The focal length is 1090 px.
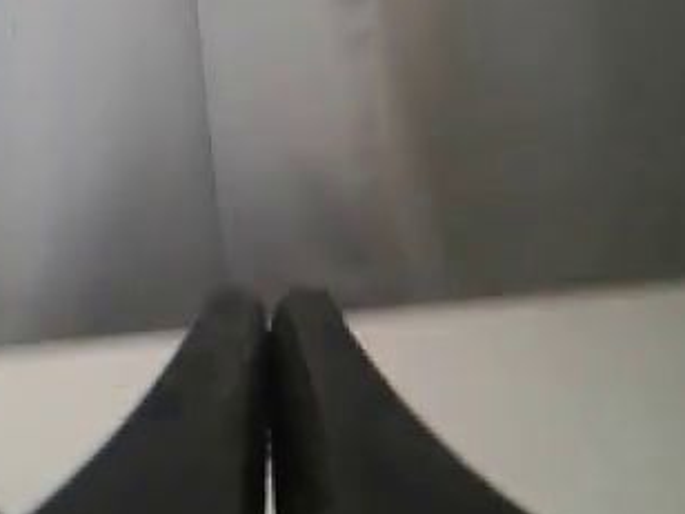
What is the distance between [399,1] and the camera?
0.78 m

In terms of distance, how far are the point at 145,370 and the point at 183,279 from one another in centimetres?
14.3

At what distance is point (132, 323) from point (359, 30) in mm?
307

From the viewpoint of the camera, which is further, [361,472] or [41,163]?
[41,163]

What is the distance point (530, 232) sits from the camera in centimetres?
87.9

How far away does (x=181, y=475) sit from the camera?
80mm

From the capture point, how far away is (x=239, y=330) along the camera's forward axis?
4.14 inches

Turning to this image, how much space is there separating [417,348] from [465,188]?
174 millimetres

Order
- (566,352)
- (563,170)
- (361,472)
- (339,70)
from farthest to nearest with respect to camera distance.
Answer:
(563,170) > (339,70) > (566,352) > (361,472)

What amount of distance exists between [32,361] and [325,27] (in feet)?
1.03

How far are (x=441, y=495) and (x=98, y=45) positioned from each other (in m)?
0.75

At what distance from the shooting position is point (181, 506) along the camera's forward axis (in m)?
0.07

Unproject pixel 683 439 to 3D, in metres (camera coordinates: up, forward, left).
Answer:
(-0.096, 0.632, -0.183)

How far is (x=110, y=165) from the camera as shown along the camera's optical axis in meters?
0.83

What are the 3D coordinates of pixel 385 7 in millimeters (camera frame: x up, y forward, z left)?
(178, 777, -32)

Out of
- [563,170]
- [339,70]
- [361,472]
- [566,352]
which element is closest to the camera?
[361,472]

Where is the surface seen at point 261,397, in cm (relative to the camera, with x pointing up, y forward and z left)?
(-1.3, 10.1, 0.7)

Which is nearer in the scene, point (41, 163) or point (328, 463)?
point (328, 463)

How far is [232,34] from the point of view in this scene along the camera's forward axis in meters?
0.77

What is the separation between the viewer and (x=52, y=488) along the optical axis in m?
0.65

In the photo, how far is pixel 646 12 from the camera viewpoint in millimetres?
808

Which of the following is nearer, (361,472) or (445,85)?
(361,472)
